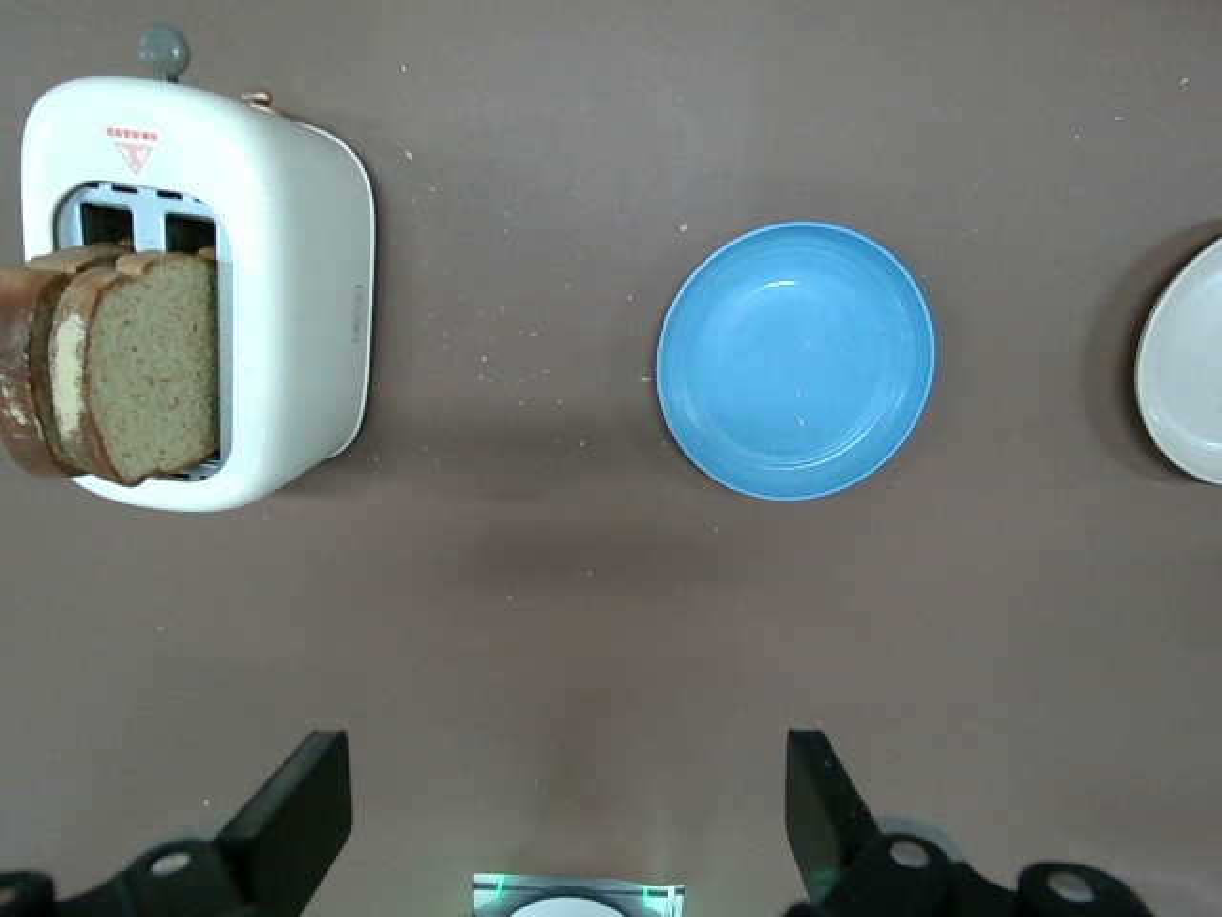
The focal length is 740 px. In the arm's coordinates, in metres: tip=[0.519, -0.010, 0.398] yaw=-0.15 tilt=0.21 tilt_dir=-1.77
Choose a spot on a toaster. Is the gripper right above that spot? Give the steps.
Toaster: at (167, 167)
Going straight down, the gripper lands at: (608, 388)
Gap right in the picture ≈ -0.210 m
Gap up in the picture ≈ 0.146 m
Picture right, in the arm's axes = (cos(yaw), sin(yaw)) = (cos(-0.15), sin(-0.15)) = (0.989, -0.149)
Picture up, in the arm's axes = (-sin(yaw), cos(yaw)) = (0.149, 0.989)
Move = gap right × picture right + gap up × picture up = -0.210 × (0.989, -0.149) + 0.146 × (0.149, 0.989) = (-0.186, 0.176) m
New position = tip + move = (0.519, -0.010) + (-0.186, 0.176) = (0.333, 0.166) m
Distance to move = √((-0.186)² + 0.176²) = 0.256 m
Lined up (within 0.02 m)? 0.256 ≥ 0.02, so no
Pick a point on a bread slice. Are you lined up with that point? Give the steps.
Bread slice: at (134, 333)
Going straight down, the gripper lands at: (608, 388)
Gap right in the picture ≈ -0.213 m
Gap up in the picture ≈ 0.071 m
Picture right, in the arm's axes = (cos(yaw), sin(yaw)) = (cos(-0.15), sin(-0.15)) = (0.989, -0.149)
Picture up, in the arm's axes = (-sin(yaw), cos(yaw)) = (0.149, 0.989)
Move = gap right × picture right + gap up × picture up = -0.213 × (0.989, -0.149) + 0.071 × (0.149, 0.989) = (-0.200, 0.102) m
New position = tip + move = (0.519, -0.010) + (-0.200, 0.102) = (0.319, 0.092) m
Distance to move = √((-0.200)² + 0.102²) = 0.225 m
Lined up (within 0.02 m)? 0.225 ≥ 0.02, so no
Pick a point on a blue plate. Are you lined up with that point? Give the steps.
Blue plate: at (795, 348)
Going straight down, the gripper lands at: (608, 388)
Gap right in the picture ≈ 0.137 m
Gap up in the picture ≈ 0.029 m
Picture right, in the arm's axes = (cos(yaw), sin(yaw)) = (cos(-0.15), sin(-0.15)) = (0.989, -0.149)
Picture up, in the arm's axes = (-sin(yaw), cos(yaw)) = (0.149, 0.989)
Move = gap right × picture right + gap up × picture up = 0.137 × (0.989, -0.149) + 0.029 × (0.149, 0.989) = (0.140, 0.008) m
New position = tip + move = (0.519, -0.010) + (0.140, 0.008) = (0.659, -0.002) m
Distance to move = √(0.140² + 0.008²) = 0.140 m
Lined up (within 0.02 m)? 0.140 ≥ 0.02, so no
